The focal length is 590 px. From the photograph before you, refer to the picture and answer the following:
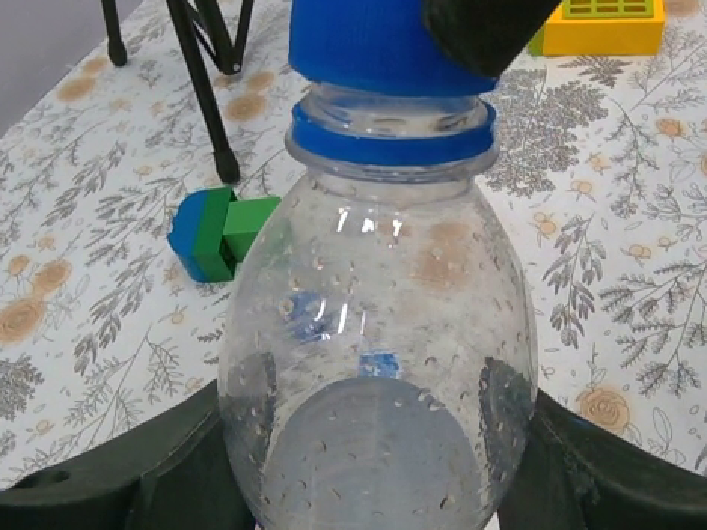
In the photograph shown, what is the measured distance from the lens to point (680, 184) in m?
0.411

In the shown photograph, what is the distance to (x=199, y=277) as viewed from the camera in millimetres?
430

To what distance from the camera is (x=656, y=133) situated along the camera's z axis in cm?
44.6

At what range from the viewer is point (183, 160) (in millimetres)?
527

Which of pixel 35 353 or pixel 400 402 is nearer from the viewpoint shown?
pixel 400 402

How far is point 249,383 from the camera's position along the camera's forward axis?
0.312 ft

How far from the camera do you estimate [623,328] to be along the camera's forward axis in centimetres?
34.9

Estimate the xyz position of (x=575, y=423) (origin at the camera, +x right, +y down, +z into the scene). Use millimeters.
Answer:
(37, 27, 96)

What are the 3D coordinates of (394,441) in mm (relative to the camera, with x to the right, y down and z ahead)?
(6, 27, 88)

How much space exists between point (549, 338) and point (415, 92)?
1.013 ft

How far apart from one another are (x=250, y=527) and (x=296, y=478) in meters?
0.037

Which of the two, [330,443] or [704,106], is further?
[704,106]

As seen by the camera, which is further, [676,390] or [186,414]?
[676,390]

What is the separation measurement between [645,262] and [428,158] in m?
0.347

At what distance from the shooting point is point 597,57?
515 mm

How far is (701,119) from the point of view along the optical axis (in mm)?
447

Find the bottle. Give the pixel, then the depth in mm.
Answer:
(374, 386), 86 mm

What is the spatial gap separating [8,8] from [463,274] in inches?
26.84
